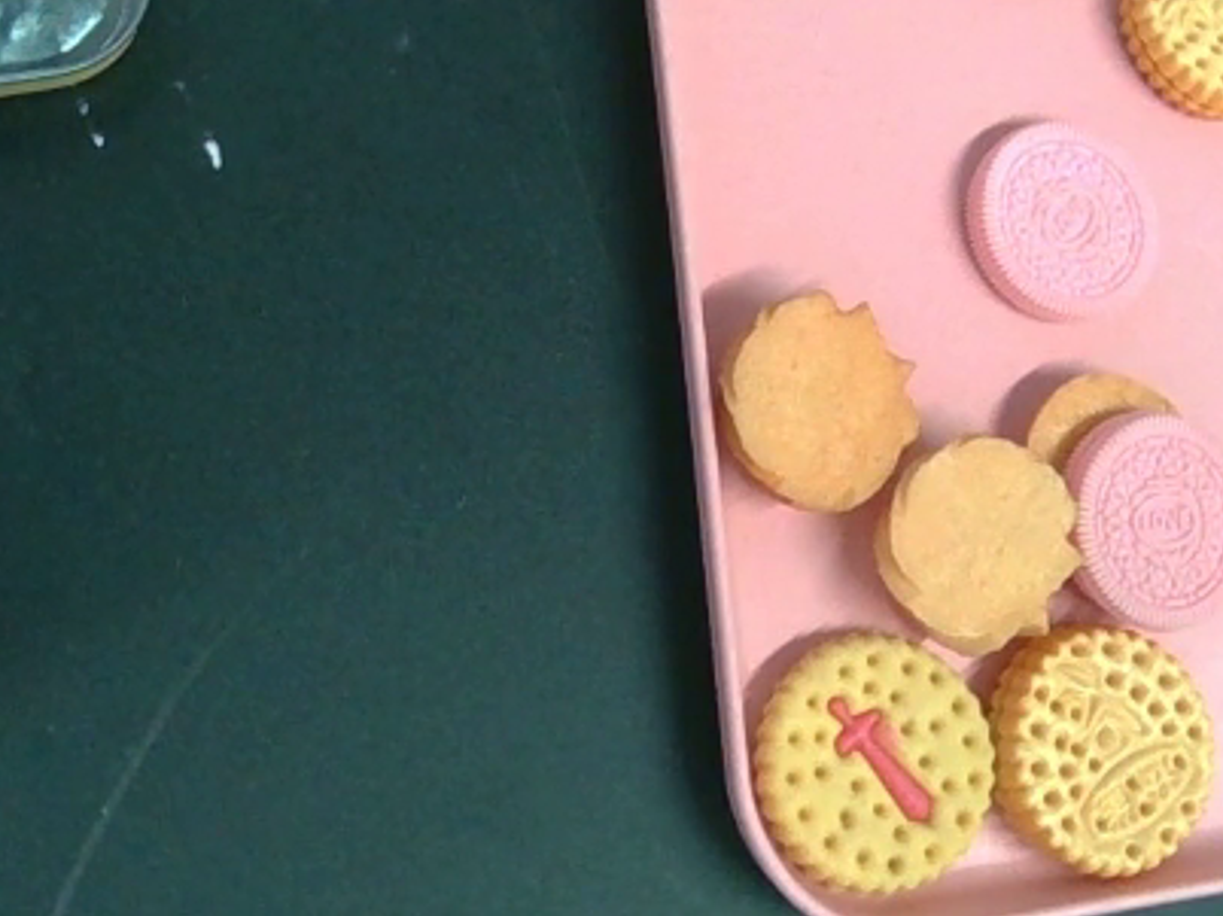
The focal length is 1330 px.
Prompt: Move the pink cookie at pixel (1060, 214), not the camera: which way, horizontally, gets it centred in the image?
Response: left

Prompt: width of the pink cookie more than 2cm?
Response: yes

